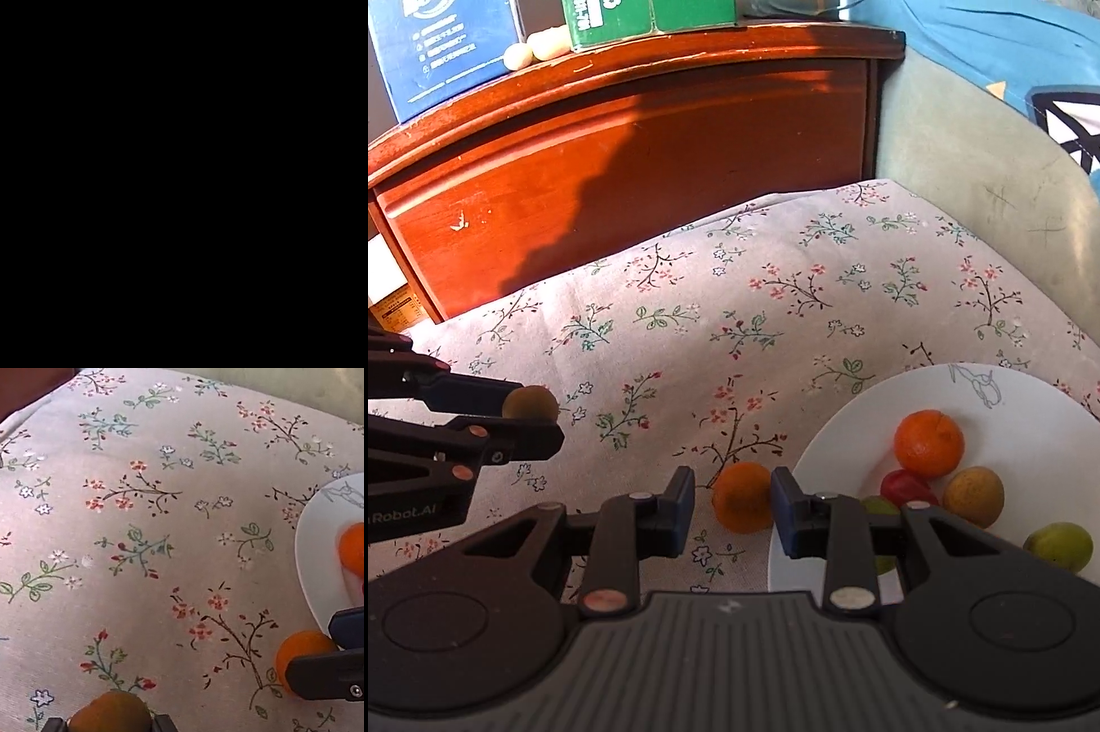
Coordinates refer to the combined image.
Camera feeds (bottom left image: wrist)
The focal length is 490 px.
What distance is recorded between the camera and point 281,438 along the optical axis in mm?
365

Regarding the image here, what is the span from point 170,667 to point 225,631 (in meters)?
0.035

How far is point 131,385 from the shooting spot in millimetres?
398

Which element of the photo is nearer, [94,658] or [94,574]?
[94,658]

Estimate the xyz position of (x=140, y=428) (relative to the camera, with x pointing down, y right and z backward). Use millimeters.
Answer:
(-91, -29, -357)

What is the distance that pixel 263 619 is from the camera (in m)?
0.247

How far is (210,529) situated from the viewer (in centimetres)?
28.9

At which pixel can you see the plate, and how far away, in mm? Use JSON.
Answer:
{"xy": [316, 531], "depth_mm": 279}

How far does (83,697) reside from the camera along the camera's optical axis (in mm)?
205

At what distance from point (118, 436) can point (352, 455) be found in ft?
0.580

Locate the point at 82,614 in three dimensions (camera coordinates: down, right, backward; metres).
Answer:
(0.032, -0.049, -0.238)

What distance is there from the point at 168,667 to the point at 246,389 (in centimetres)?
26.9

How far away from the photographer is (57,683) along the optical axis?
0.682ft

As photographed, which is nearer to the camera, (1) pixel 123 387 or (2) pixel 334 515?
(2) pixel 334 515

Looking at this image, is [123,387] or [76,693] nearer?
[76,693]

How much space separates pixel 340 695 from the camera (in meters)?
0.168

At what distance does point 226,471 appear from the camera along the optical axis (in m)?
0.331

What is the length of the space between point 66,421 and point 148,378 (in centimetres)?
9.4
